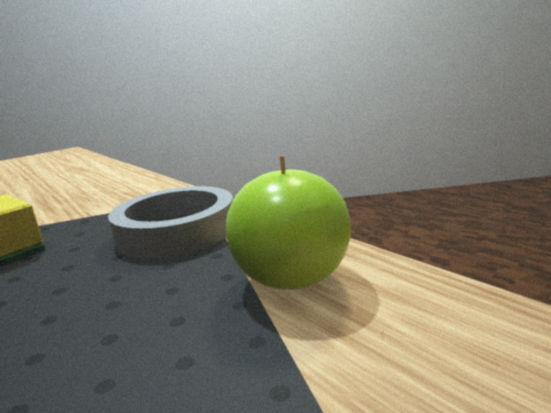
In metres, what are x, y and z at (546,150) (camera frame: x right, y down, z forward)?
(1.945, -0.405, 2.871)

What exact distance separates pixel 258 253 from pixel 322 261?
34mm

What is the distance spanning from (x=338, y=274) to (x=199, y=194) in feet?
0.554

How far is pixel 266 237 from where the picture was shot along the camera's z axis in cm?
20.2

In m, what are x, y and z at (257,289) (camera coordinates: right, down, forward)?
(-0.011, 0.050, 0.239)

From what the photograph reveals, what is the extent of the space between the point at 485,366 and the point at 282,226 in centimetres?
10.6

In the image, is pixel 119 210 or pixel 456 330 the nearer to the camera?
pixel 456 330

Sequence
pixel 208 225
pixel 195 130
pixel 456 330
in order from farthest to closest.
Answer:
1. pixel 195 130
2. pixel 208 225
3. pixel 456 330

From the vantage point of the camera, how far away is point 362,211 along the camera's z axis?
102.61 inches

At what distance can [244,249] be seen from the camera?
210 mm

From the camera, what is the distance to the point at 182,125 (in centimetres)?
265.0

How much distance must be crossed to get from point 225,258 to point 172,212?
113mm

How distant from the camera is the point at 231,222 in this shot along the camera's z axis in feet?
0.718

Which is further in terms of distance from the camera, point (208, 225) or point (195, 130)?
point (195, 130)

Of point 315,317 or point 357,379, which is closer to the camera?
point 357,379

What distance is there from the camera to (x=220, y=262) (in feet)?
0.905

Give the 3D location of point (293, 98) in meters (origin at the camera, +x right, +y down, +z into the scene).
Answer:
(0.117, -0.713, 2.639)

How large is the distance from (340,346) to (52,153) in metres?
0.785

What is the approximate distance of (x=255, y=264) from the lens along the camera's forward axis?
0.210 metres

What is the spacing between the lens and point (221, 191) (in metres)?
0.354

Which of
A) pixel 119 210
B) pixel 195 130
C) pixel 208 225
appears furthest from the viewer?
pixel 195 130

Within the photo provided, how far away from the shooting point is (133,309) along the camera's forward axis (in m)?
0.230

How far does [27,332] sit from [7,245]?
0.116 metres
